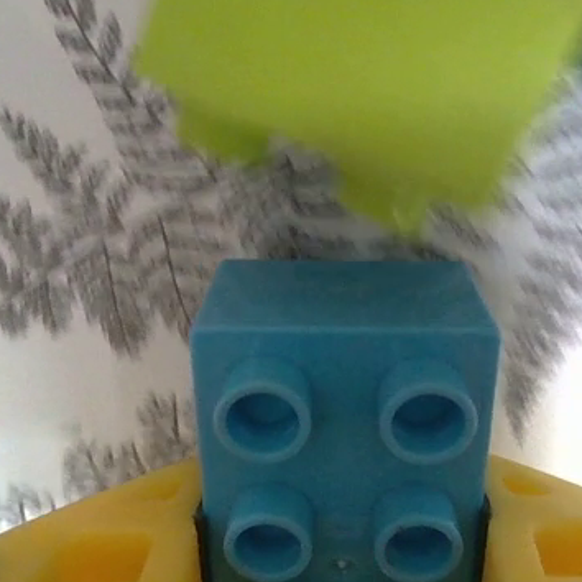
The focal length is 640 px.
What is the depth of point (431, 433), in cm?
6.7
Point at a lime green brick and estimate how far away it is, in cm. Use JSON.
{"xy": [332, 20], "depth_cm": 4.8}
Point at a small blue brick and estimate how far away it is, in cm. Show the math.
Position in the image: (344, 377)
Edges: (201, 455), (487, 455)
Span in the image = 487 - 201 = 286 px
Actual span ≈ 3.1 cm
Depth = focal length · actual span / span in the image = 640 · 3.1 / 286 = 6.9 cm
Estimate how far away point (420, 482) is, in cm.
7.0
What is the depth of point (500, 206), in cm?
8.5
